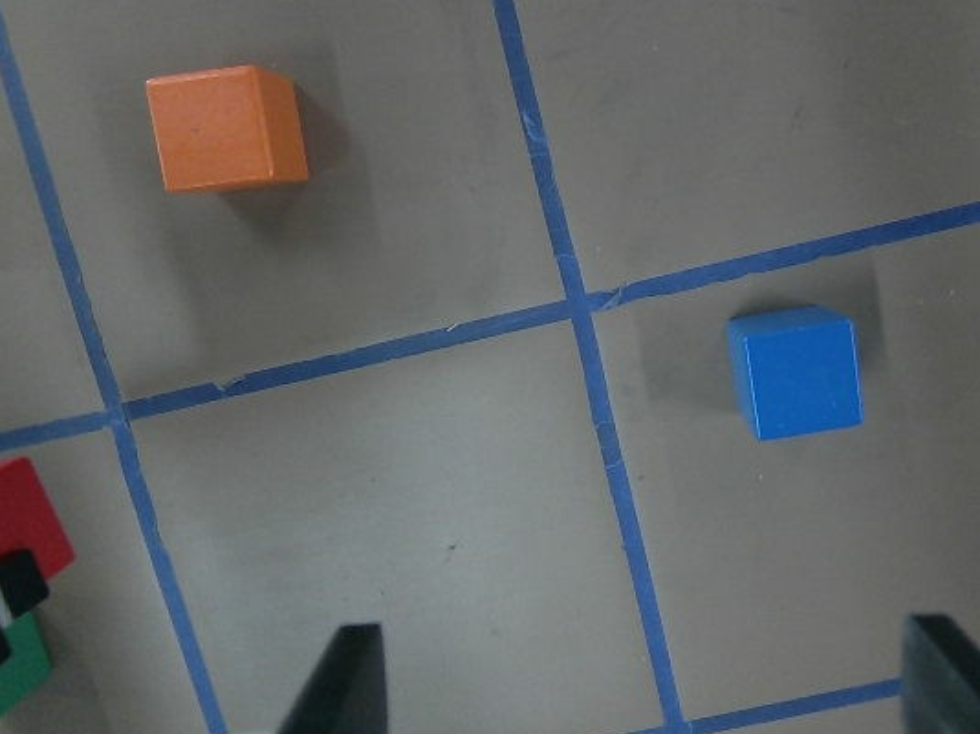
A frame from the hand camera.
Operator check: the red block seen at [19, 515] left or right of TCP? left
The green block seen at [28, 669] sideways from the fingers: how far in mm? left 304 millimeters
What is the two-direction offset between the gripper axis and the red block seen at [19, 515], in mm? left 234 millimeters, down 31 millimeters
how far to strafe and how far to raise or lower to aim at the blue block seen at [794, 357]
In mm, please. right 85 millimeters, up 26 millimeters
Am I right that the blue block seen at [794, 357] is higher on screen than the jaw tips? yes
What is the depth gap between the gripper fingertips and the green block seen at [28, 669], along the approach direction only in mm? 277 millimeters
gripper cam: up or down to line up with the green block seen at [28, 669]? down
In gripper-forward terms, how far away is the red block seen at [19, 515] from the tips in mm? 175 millimeters
